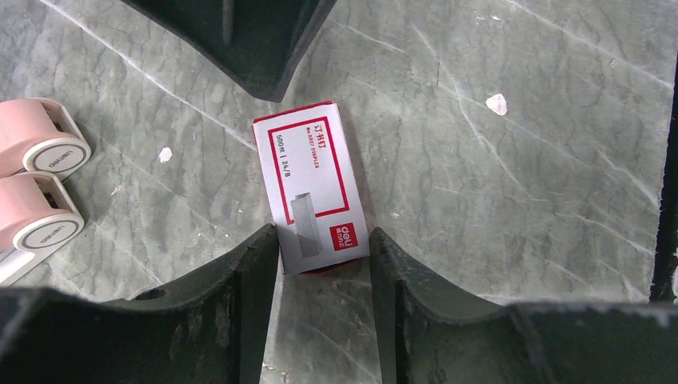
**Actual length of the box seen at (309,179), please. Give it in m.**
Maybe 0.068 m.

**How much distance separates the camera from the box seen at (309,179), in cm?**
About 14.8 cm.

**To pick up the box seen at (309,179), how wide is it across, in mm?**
Close to 38 mm.

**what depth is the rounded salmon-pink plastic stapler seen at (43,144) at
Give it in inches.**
Close to 5.8 in.

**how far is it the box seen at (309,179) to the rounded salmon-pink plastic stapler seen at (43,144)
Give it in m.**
~0.117 m

